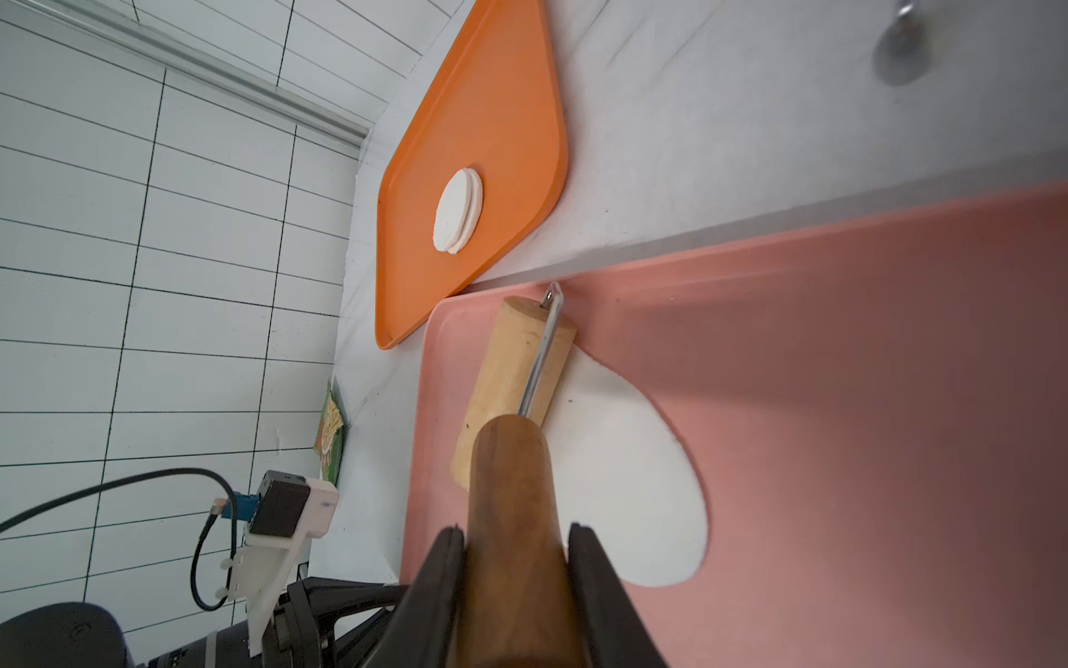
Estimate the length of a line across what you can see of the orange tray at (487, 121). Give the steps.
Actual size ≈ 29.9 cm
Edge pixels: (385, 348), (550, 37)
Size in pixels = √((550 - 385)² + (348 - 37)²) = 352 px
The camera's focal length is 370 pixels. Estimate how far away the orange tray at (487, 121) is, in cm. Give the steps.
Depth = focal length · actual size / size in pixels = 370 · 29.9 / 352 = 31.4 cm
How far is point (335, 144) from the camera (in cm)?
67.4
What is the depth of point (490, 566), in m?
0.070
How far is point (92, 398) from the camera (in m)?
0.493
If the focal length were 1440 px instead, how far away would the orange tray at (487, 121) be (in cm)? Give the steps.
Depth = focal length · actual size / size in pixels = 1440 · 29.9 / 352 = 122.3 cm
